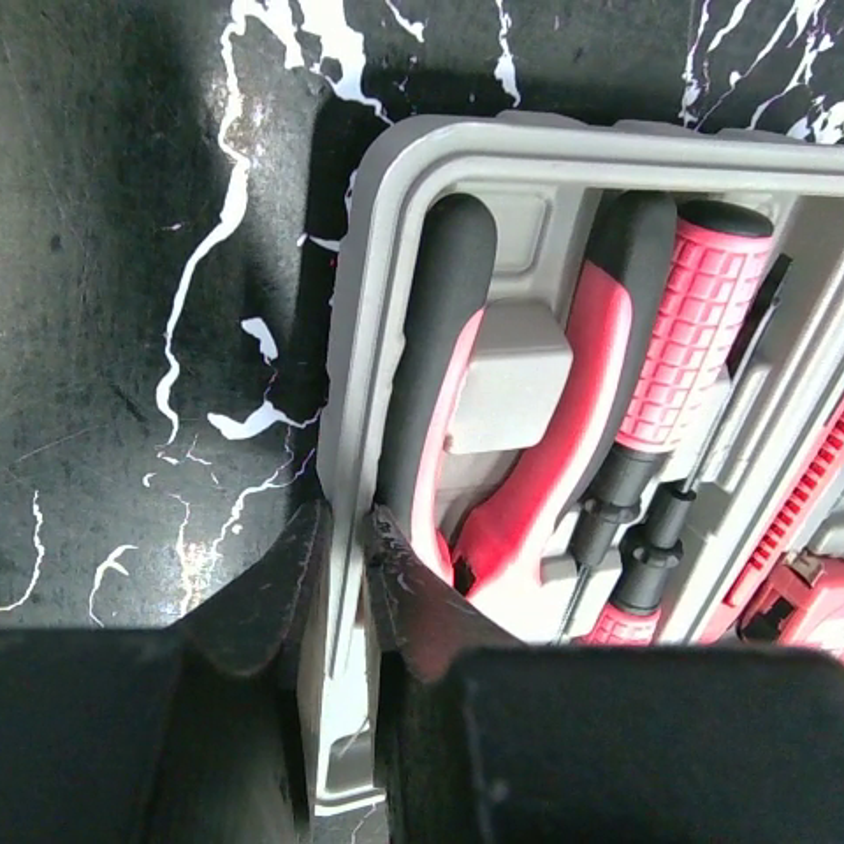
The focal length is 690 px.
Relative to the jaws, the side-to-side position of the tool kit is 5.7 centimetres to the right.
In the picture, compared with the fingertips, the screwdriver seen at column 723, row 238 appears higher.
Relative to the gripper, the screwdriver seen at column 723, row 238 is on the right.
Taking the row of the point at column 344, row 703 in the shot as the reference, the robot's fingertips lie above it.
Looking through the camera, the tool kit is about 14.0 centimetres away.
